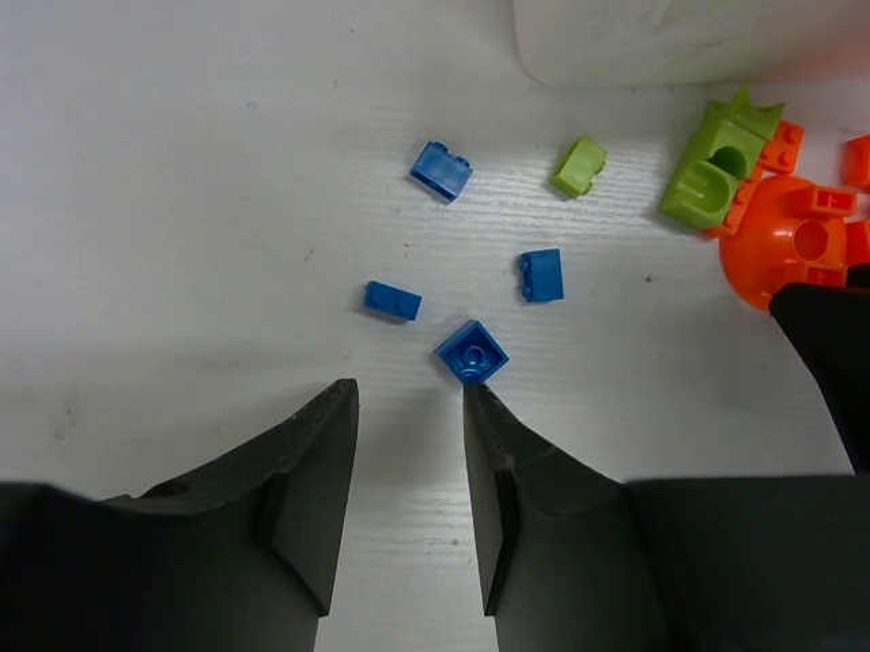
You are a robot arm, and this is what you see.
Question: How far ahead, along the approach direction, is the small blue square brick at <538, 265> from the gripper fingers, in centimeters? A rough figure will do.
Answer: 4 centimeters

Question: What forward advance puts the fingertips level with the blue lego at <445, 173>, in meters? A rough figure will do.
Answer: 0.05 meters

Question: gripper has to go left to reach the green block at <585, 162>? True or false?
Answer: False

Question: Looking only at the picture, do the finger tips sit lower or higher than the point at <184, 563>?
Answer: Higher

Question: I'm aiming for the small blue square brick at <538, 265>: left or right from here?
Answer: Right

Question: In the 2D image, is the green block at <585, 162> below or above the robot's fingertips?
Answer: Above

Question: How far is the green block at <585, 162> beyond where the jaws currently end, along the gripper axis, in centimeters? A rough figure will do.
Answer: 6 centimeters

